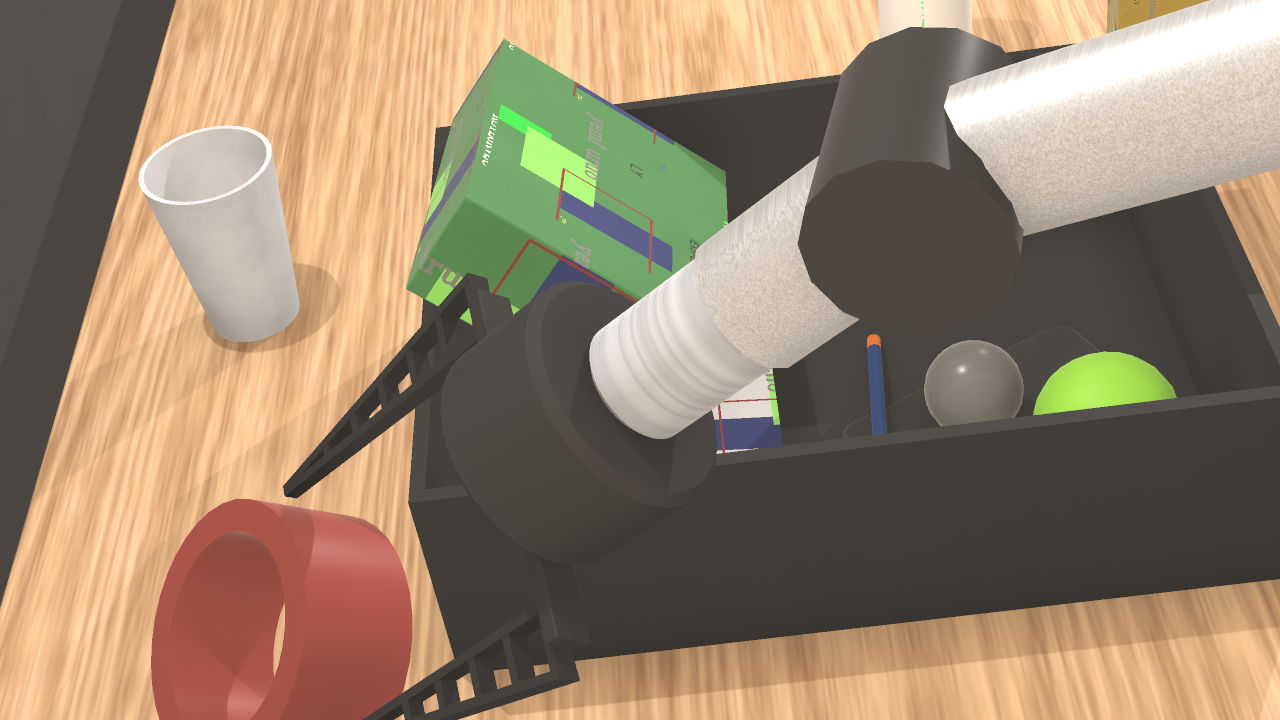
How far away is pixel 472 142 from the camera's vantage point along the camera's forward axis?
0.929m

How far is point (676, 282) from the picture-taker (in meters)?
0.575

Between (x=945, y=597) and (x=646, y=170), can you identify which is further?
(x=646, y=170)

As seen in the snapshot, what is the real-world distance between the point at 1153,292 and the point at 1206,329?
104mm

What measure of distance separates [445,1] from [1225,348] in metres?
0.706

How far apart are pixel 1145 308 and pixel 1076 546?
0.223 meters

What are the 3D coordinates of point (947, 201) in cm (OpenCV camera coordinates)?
(8.1, -4.2, 50.2)

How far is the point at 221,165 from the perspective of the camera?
1.133 metres

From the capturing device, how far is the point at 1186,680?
86.8cm

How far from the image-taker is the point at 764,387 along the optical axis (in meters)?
0.979

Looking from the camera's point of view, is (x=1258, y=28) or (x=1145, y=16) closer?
(x=1258, y=28)

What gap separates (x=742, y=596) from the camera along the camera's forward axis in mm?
898

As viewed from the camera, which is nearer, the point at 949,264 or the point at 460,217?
the point at 949,264

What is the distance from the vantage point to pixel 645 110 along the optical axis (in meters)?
1.065

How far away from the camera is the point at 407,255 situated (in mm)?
1190

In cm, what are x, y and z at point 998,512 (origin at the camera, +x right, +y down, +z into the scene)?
(16.4, 7.0, 86.8)

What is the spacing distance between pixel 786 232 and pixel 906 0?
70.9 centimetres
